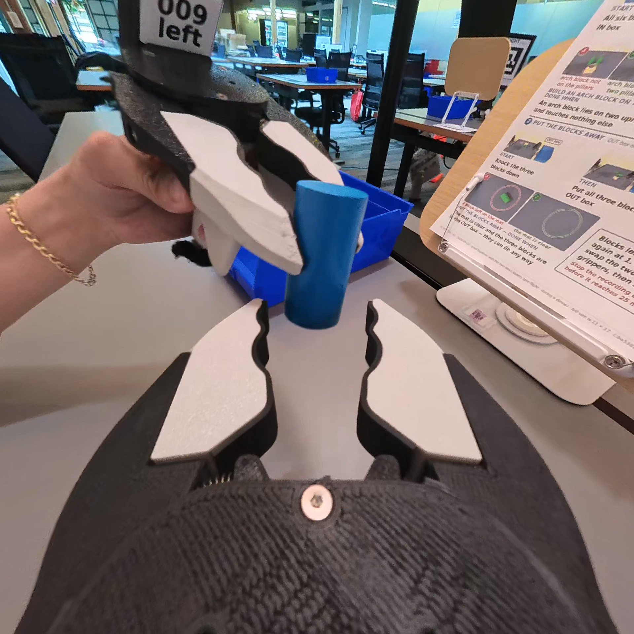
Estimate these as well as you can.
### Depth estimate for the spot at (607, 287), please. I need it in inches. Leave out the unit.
9.2

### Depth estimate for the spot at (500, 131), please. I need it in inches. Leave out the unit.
12.3

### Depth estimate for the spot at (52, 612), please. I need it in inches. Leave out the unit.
1.6

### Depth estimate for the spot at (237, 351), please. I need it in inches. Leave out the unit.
3.6

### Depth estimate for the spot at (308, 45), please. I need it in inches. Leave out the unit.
184.0

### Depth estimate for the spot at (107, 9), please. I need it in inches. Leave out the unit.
170.8

